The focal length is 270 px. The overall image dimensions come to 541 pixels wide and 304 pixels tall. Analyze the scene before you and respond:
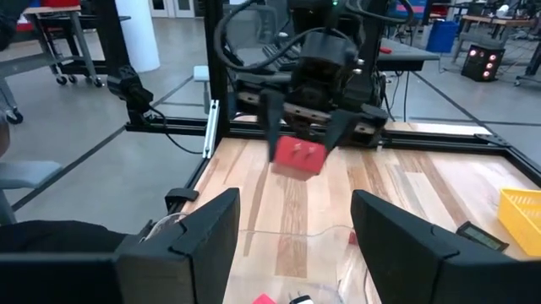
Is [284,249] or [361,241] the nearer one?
[361,241]

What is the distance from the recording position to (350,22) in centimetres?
37.1

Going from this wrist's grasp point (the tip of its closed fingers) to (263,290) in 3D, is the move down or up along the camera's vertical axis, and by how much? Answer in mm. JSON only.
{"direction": "down", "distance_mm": 170}

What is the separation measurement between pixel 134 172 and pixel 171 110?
117.4cm

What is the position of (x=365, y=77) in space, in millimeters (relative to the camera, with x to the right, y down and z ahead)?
(222, -178, 637)

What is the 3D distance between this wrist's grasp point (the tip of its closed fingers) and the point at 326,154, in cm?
19.0

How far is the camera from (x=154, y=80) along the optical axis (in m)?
3.904

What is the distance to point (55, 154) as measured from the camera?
7.471 feet

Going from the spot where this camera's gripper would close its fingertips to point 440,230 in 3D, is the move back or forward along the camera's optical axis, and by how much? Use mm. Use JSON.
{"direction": "back", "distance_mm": 39}

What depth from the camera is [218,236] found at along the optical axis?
0.076 metres

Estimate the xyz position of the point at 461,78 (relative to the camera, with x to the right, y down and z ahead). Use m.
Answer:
(3.148, -1.238, 4.463)

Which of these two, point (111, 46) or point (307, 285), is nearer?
point (307, 285)

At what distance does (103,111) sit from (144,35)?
56.95 inches

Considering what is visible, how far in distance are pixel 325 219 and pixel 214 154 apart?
331 millimetres

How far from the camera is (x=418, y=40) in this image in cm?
577.7

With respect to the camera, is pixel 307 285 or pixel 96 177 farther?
pixel 96 177

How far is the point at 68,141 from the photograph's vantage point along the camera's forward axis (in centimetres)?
248.0

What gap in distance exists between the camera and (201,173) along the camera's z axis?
0.614 meters

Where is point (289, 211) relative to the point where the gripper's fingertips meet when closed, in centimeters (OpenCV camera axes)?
(2.5, 9.0, 40.2)

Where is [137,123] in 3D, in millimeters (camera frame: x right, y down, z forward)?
(-378, -85, 779)

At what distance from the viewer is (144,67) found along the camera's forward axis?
159.91 inches

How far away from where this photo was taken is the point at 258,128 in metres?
0.785

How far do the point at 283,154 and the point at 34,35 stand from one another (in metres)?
4.832

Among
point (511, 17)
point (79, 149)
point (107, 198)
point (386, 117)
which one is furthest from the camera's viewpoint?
point (511, 17)

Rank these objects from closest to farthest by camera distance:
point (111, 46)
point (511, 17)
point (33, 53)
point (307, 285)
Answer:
point (307, 285) < point (111, 46) < point (33, 53) < point (511, 17)

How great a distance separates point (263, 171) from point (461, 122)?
317.9 centimetres

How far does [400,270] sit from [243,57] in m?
1.333
